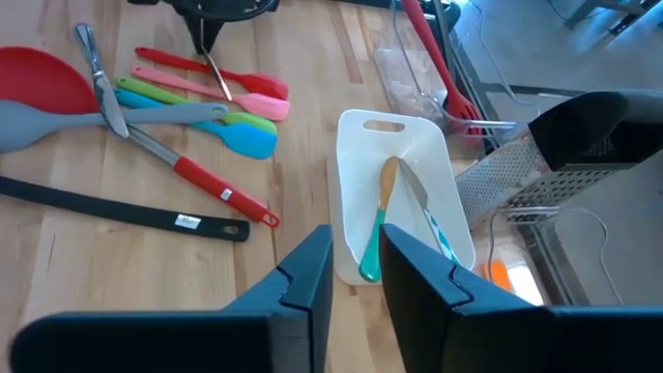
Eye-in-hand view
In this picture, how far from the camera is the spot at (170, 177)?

15.0 in

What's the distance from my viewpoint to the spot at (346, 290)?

14.9 in

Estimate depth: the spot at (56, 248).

12.5 in

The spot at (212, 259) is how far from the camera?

13.9 in

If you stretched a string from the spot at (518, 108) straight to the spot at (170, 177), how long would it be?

85.1 in

